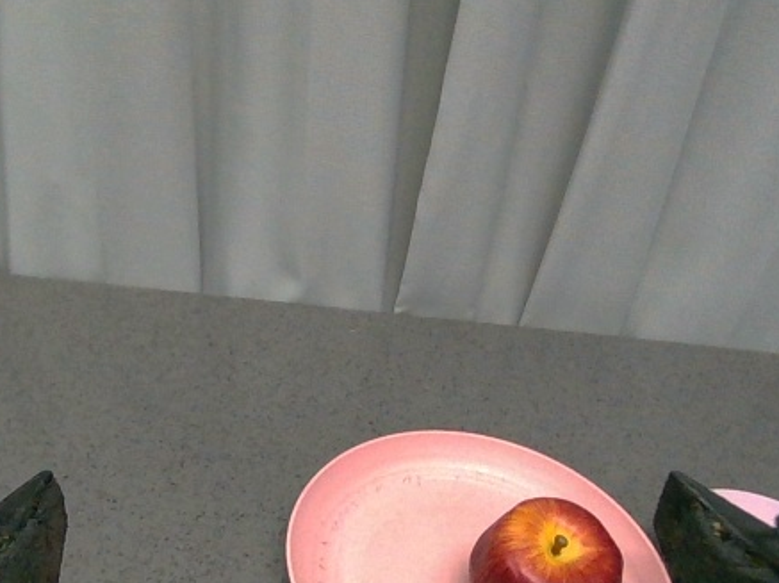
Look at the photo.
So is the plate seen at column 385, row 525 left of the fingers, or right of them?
right
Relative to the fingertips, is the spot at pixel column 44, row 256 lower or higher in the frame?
higher
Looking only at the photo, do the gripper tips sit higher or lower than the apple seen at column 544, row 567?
higher
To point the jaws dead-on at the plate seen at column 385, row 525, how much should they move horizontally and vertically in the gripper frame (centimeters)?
5.6 centimeters right / 26.3 centimeters down
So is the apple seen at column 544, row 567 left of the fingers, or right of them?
right
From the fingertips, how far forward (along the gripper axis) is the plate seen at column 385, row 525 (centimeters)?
approx. 28.0 centimeters
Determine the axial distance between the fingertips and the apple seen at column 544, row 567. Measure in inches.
approx. 7.3 inches
